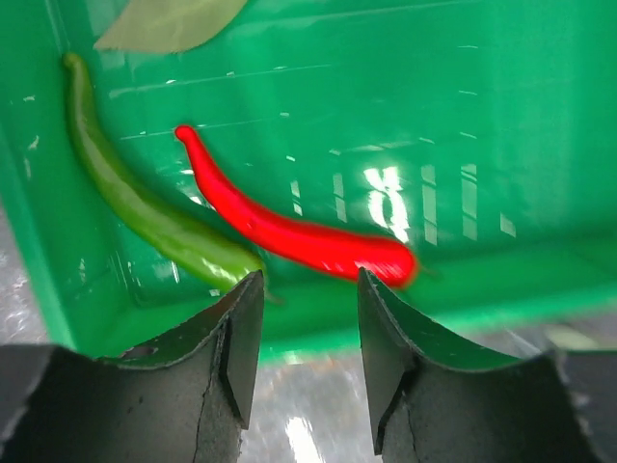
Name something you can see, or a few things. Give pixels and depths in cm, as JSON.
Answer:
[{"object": "red chili", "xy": [299, 232], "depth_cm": 21.8}, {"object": "green tray", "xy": [482, 95], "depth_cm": 23.4}, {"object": "long green pepper", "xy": [145, 207], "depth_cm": 20.8}]

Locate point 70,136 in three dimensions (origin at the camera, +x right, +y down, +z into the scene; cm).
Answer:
(-13.2, -5.2, 20.3)

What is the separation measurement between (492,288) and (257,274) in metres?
0.150

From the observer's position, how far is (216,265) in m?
0.217

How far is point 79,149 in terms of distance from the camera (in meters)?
0.203

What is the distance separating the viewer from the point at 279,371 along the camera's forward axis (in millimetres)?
273

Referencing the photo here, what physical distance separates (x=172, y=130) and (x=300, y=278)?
0.120 metres

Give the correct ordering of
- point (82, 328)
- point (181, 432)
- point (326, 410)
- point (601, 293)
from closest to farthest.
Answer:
point (181, 432) < point (82, 328) < point (601, 293) < point (326, 410)

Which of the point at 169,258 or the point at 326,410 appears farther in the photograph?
the point at 326,410

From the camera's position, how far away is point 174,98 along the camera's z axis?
0.218 meters

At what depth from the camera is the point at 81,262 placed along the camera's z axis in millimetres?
197

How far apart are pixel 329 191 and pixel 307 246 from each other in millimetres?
42

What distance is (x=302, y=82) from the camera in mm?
222

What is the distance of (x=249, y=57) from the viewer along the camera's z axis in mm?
216

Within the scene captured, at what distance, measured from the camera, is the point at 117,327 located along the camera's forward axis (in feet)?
0.703

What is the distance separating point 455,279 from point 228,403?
7.20 inches

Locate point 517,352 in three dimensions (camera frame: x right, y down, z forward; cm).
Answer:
(15.7, 9.2, 29.0)

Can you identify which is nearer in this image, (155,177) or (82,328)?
(82,328)
